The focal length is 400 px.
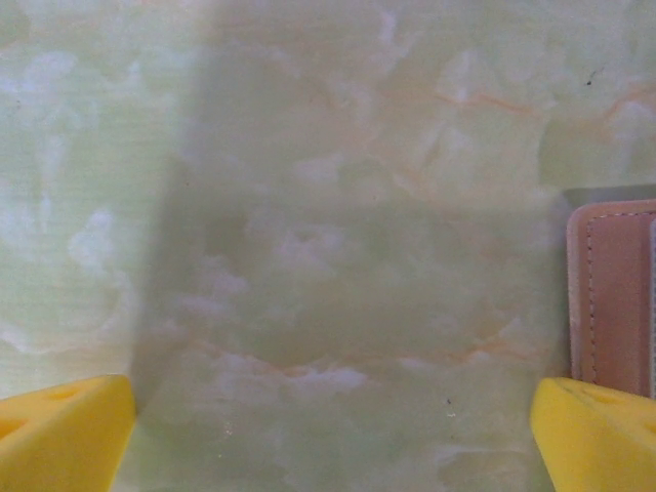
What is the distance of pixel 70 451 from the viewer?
0.072 meters

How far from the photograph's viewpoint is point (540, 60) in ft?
0.300

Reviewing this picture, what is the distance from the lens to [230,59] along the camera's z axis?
9.3 centimetres

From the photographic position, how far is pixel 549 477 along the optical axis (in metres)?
0.094

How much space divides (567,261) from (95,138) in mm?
113

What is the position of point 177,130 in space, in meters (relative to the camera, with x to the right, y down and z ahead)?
(-0.035, -0.027, 0.093)

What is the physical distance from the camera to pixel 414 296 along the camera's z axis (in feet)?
0.306

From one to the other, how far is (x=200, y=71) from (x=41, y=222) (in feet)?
0.170

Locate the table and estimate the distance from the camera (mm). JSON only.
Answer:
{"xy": [308, 205], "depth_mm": 93}

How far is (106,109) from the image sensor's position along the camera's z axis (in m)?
0.093

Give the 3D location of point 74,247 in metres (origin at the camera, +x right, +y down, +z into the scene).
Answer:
(-0.060, 0.000, 0.094)

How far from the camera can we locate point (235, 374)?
9.5 cm

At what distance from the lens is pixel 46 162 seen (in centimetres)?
9.4

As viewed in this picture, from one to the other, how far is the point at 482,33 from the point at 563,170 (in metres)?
0.037
